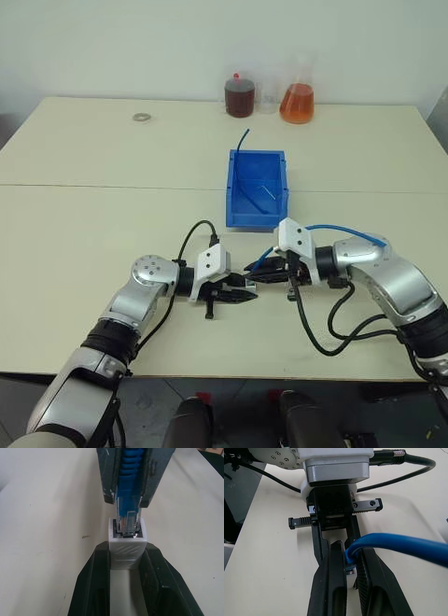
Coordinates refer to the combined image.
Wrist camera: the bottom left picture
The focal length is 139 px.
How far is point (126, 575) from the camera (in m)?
0.092
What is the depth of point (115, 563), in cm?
8.5
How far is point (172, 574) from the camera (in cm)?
6.3
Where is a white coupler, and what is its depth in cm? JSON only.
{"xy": [127, 549], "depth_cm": 7.6}
